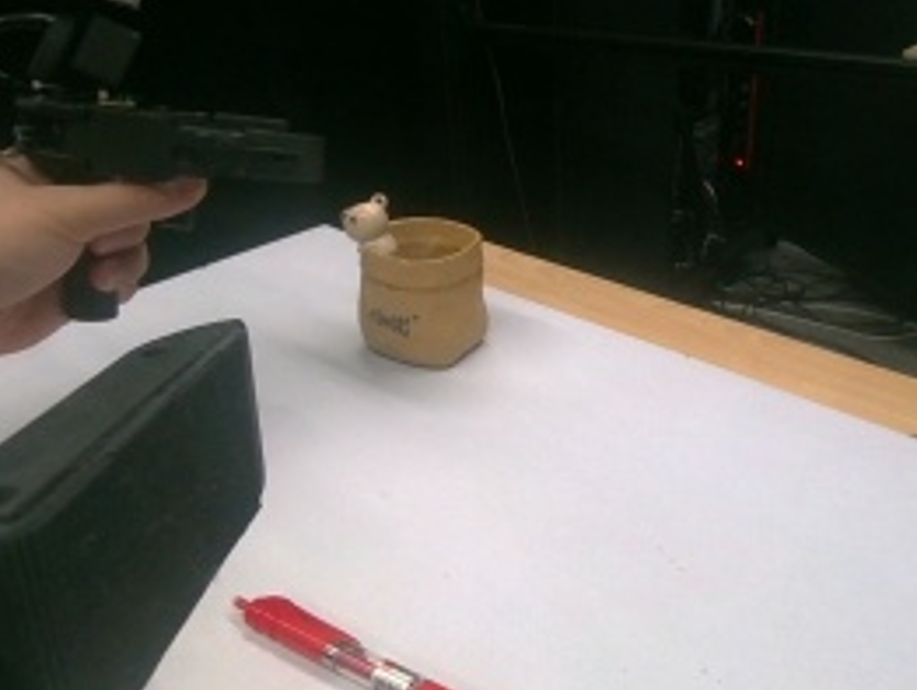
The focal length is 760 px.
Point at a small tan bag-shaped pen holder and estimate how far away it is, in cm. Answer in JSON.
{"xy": [421, 309], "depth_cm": 47.0}
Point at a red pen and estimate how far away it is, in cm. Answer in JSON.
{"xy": [278, 621], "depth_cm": 30.0}
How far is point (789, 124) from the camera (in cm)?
203.4
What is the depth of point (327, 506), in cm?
37.6
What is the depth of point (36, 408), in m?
0.456
